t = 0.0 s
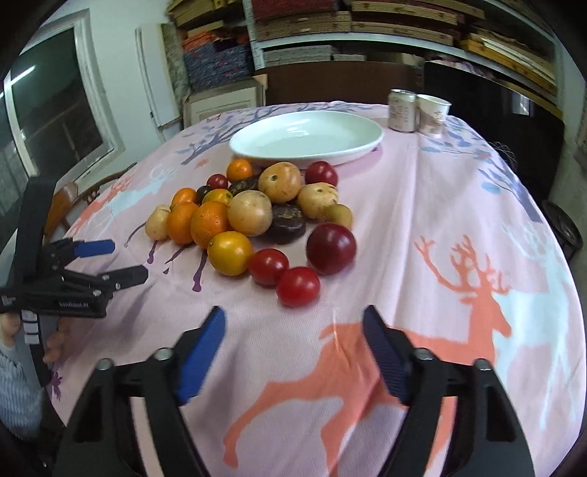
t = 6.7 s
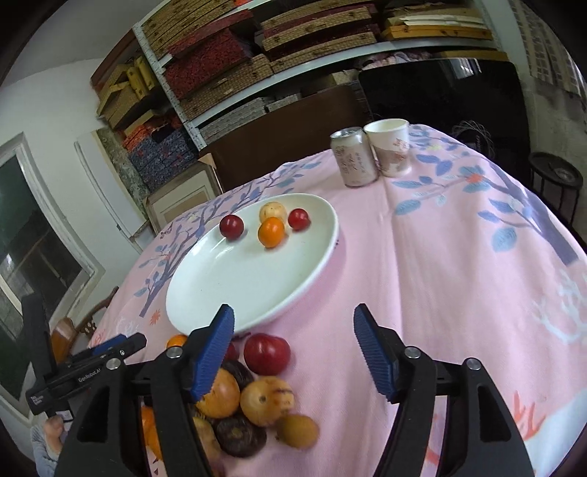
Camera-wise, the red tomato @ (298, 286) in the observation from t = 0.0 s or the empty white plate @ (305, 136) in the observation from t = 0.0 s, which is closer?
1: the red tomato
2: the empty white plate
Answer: 1
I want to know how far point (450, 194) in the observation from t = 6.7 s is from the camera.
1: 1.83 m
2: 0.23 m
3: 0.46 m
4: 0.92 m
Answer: 2
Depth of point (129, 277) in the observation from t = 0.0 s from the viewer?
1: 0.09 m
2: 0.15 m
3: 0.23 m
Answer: 2
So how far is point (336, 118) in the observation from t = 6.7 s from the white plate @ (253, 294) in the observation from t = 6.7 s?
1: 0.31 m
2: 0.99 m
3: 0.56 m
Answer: 2
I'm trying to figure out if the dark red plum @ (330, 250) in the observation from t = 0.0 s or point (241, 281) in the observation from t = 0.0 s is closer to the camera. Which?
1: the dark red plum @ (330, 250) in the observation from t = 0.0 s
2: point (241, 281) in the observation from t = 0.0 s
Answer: 1
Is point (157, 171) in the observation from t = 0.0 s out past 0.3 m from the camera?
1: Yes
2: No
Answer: 1
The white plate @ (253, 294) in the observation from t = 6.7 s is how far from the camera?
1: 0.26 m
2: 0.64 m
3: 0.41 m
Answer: 1
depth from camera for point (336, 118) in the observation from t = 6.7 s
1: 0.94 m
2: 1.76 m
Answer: 1
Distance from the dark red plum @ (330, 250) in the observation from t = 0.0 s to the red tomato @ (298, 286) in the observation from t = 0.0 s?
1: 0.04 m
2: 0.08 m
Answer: 1
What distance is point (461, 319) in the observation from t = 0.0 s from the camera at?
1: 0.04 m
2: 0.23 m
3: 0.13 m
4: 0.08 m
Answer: 3
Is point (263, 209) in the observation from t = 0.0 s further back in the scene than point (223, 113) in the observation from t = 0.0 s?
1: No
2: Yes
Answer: 1
